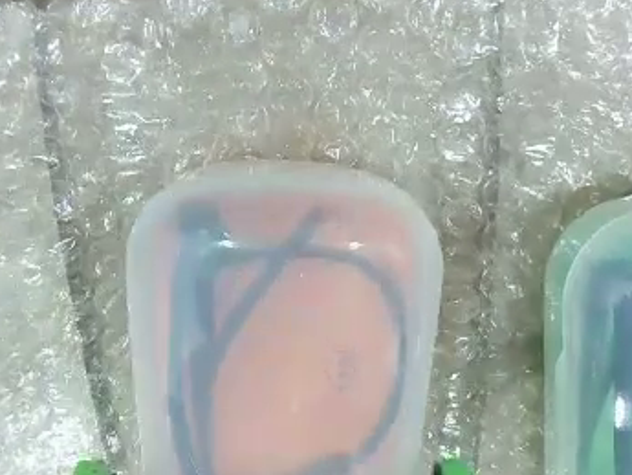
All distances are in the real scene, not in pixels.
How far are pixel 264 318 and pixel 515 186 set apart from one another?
0.197ft

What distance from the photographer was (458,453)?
153 millimetres

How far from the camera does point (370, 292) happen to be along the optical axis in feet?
0.447

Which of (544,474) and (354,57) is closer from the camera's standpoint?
(354,57)

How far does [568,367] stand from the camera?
127mm

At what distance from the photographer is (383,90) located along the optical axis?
5.21 inches

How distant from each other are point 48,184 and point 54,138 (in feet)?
0.034

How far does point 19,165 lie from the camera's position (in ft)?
0.453

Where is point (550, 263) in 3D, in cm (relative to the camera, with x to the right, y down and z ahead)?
(4.9, 0.5, 13.4)

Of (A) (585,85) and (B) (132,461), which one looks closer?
(A) (585,85)

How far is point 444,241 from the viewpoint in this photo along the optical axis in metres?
0.140

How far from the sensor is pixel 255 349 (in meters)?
0.139

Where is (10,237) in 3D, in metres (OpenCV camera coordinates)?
(-0.071, -0.001, 0.142)

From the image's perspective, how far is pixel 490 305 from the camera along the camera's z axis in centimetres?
14.3

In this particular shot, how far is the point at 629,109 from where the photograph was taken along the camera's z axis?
0.131 m

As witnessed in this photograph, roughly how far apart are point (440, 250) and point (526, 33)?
49mm

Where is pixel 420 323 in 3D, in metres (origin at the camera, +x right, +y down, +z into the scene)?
(0.022, 0.018, 0.140)

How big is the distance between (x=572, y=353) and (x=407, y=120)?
0.191 feet

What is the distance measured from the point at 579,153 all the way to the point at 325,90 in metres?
0.055

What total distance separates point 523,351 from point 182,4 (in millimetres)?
106
